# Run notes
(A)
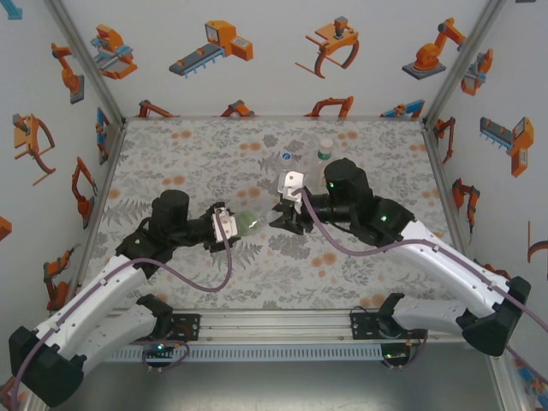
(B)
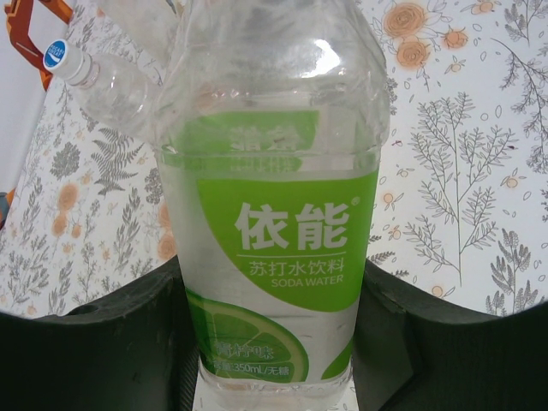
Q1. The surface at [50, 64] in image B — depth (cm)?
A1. approximately 27.8cm

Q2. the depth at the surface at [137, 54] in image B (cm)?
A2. approximately 48.9cm

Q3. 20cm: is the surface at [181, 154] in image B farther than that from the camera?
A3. no

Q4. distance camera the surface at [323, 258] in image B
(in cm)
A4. approximately 8.0cm

